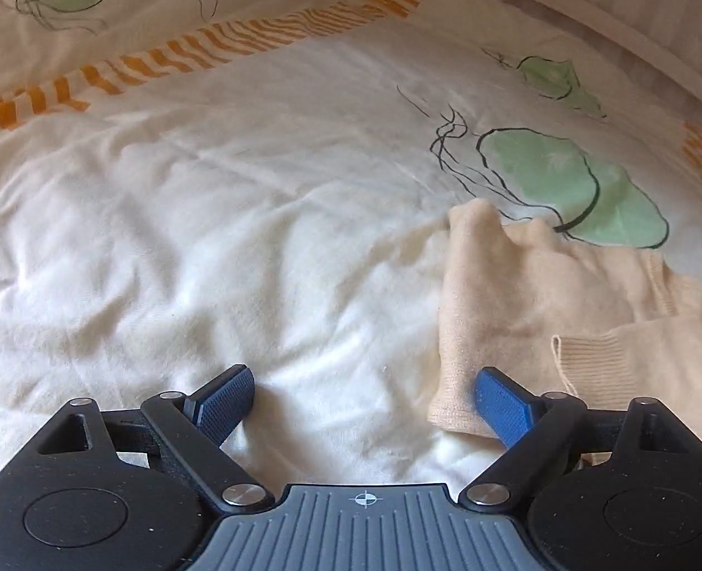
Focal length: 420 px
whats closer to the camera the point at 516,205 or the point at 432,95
The point at 516,205 is closer to the camera.
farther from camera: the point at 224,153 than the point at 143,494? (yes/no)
yes
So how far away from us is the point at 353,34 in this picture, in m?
Maybe 0.551 meters.
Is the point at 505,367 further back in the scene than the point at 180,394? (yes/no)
yes
